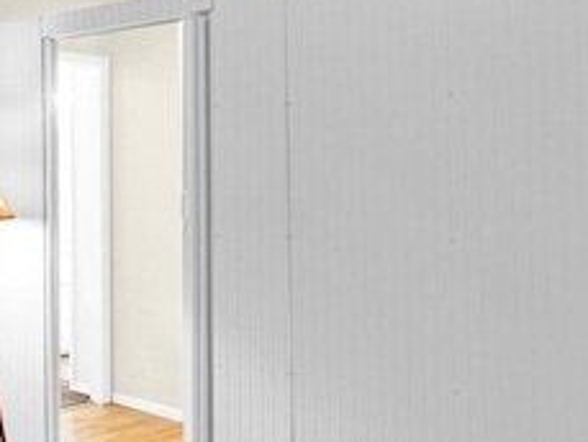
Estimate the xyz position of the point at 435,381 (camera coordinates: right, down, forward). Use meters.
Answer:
(0.48, 0.57, 3.32)

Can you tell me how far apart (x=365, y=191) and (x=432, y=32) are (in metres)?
0.59

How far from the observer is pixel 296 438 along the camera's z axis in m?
3.56

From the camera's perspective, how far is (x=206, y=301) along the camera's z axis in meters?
3.78

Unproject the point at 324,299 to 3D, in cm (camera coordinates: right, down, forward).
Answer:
(10, 30, 351)

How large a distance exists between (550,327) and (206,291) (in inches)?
52.4

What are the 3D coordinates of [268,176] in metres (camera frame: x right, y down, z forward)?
(-0.11, -0.17, 3.64)

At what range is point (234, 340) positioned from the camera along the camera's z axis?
370 cm

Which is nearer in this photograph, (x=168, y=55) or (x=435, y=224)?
(x=435, y=224)

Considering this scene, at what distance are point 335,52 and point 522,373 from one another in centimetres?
132

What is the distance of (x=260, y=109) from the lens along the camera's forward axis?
3655mm

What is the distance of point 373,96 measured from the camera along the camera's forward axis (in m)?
3.44

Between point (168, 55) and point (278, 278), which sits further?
point (168, 55)

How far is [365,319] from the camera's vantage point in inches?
135

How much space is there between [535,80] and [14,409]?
2700 mm

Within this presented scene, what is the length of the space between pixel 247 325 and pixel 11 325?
1.27 meters

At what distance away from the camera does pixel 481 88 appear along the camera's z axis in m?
3.27

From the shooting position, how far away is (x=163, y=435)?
15.5 ft

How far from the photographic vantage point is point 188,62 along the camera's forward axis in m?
3.81

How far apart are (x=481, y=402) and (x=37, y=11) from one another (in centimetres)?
312
